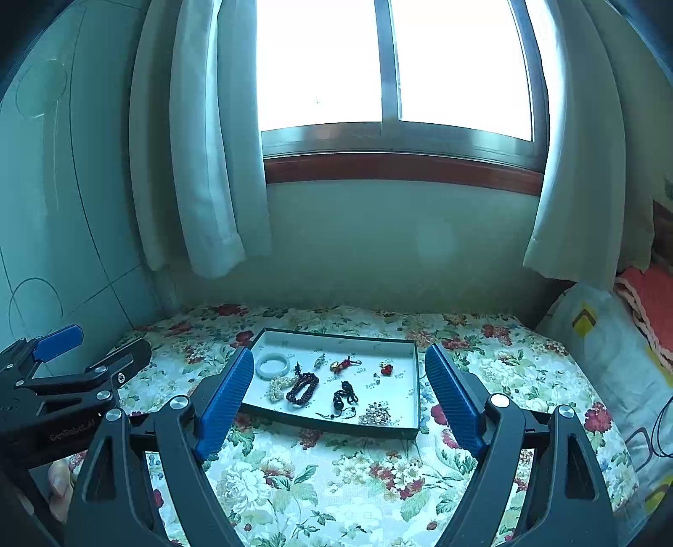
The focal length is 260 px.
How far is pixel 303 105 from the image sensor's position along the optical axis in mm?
681

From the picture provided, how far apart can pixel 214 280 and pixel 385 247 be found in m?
0.559

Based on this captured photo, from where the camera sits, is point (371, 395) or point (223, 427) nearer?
point (223, 427)

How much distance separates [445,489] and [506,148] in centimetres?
89.6

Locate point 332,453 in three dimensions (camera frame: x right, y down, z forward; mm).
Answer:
(-11, 251, 316)

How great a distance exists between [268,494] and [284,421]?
0.425 feet

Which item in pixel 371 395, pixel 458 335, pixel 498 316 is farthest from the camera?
pixel 498 316

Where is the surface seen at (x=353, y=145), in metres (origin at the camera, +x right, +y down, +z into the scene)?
(0.041, -0.405, 0.693)

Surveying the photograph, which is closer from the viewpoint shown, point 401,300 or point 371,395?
point 371,395

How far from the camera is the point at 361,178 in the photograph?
62.3cm

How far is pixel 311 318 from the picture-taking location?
26.09 inches

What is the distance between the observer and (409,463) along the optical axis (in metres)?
0.290

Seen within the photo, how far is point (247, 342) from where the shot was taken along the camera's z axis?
594 millimetres

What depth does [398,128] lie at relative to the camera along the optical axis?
0.646 metres

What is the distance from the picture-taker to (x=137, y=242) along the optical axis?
68.5 cm

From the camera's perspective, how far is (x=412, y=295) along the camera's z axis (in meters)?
0.742

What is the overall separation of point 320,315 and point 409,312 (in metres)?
0.243
